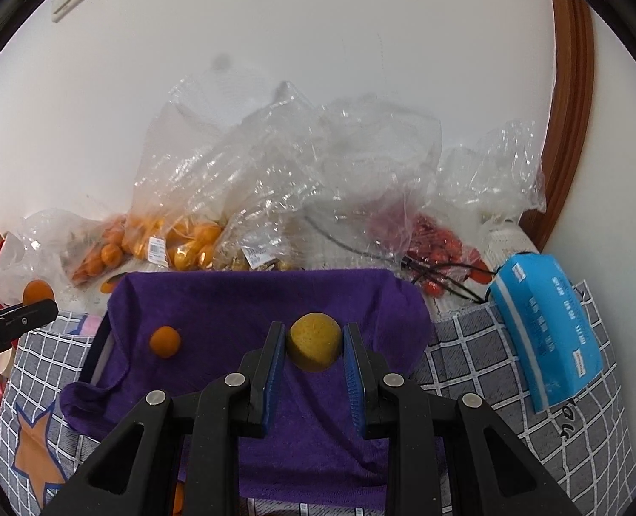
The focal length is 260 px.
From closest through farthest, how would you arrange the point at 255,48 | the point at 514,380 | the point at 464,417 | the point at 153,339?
the point at 464,417 < the point at 514,380 < the point at 153,339 < the point at 255,48

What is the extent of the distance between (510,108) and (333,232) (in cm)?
35.0

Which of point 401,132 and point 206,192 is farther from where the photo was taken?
point 206,192

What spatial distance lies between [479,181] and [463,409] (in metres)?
0.31

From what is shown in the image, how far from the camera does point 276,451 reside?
16.6cm

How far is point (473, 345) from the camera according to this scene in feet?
0.71

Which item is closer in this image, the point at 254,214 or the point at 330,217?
the point at 330,217

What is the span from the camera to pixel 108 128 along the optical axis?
280 mm

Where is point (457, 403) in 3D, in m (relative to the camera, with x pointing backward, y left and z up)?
(-0.061, -0.042, -0.043)

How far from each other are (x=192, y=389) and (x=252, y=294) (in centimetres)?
11.7

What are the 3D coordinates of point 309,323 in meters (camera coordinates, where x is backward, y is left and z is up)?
(-0.113, 0.004, -0.029)

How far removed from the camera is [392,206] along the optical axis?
0.725 feet

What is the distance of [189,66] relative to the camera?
24.5cm

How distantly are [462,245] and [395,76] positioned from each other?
23.3 cm

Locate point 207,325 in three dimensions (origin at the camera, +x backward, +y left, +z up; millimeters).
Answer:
(-257, 118, -72)

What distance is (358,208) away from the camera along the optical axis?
0.750 feet

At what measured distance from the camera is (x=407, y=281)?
0.25 meters

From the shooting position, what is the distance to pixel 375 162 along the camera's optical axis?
19.6cm

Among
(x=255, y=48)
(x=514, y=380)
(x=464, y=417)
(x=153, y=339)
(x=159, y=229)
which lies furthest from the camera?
(x=159, y=229)

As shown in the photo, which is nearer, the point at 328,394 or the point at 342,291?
the point at 328,394

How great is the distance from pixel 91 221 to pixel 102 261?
0.230 feet

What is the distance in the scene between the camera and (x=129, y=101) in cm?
26.0

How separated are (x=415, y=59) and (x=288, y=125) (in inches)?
7.66
